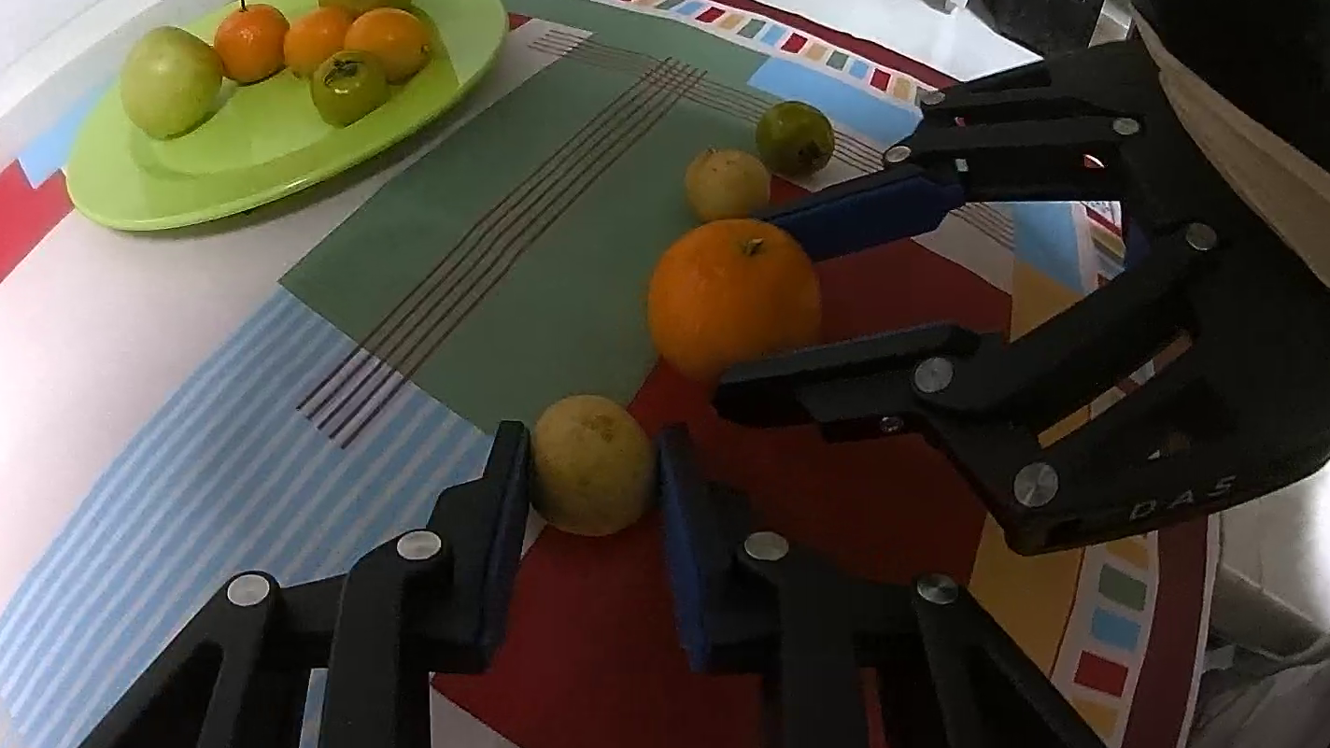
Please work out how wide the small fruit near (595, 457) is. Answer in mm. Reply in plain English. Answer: Measured across, the small fruit near (595, 457) comes to 23 millimeters.
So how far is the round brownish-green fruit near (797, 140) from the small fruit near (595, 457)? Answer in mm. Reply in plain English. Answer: In the real scene, the round brownish-green fruit near (797, 140) and the small fruit near (595, 457) are separated by 134 millimeters, point to point.
